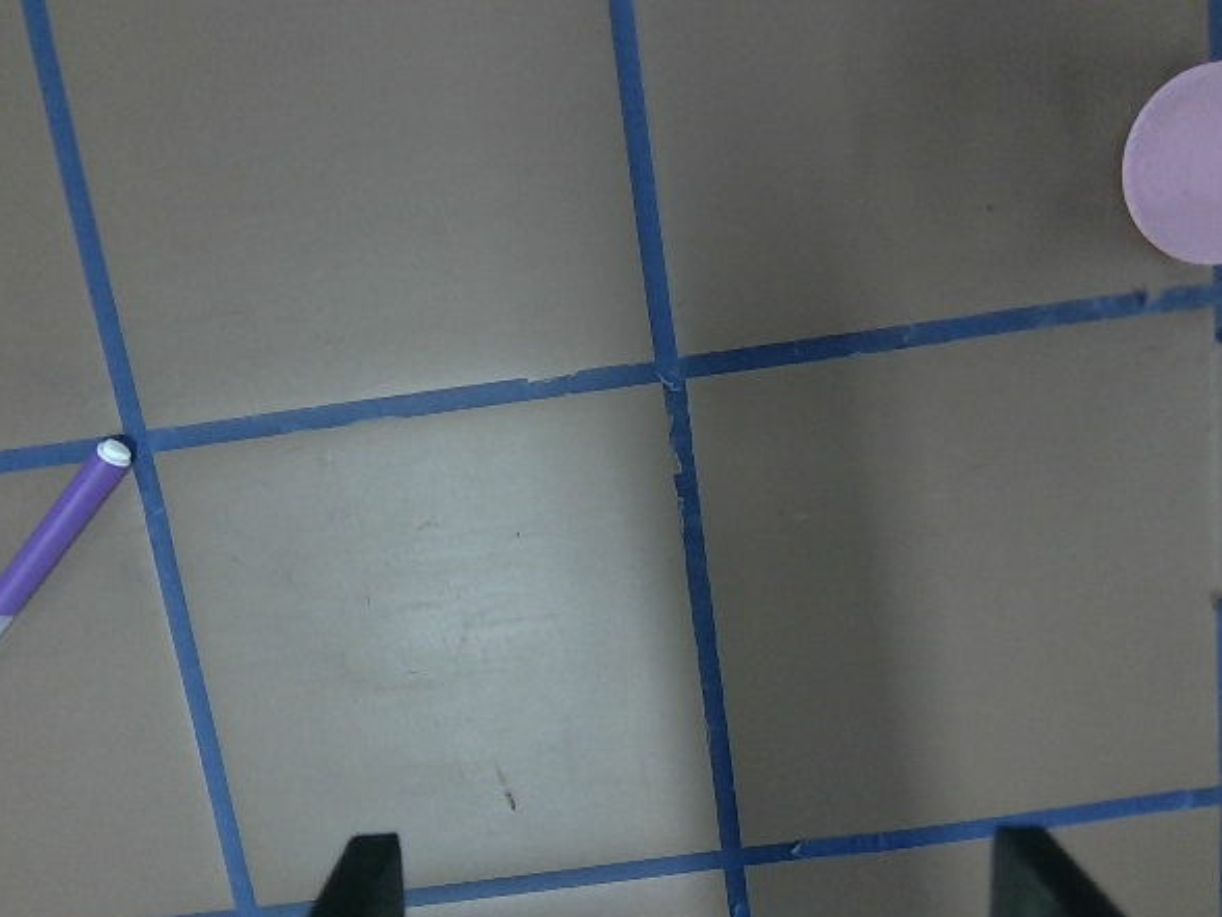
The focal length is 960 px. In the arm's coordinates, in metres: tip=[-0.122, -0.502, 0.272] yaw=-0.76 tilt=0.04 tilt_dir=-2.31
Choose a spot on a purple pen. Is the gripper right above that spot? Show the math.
Purple pen: pixel (100, 473)
Where the gripper would land: (647, 533)
Gap right in the picture ≈ -0.238 m
Gap up in the picture ≈ 0.034 m
Picture right, in the arm's axes = (cos(yaw), sin(yaw)) = (cos(-0.76), sin(-0.76)) = (0.725, -0.689)
Picture up, in the arm's axes = (-sin(yaw), cos(yaw)) = (0.689, 0.725)
Move = gap right * picture right + gap up * picture up = -0.238 * (0.725, -0.689) + 0.034 * (0.689, 0.725) = (-0.149, 0.189) m
Target = tip + move = (-0.122, -0.502) + (-0.149, 0.189) = (-0.271, -0.313) m
Length of the move = sqrt((-0.149)^2 + 0.189^2) = 0.241 m
Lined up (within 0.02 m)? 0.241 >= 0.02, so no
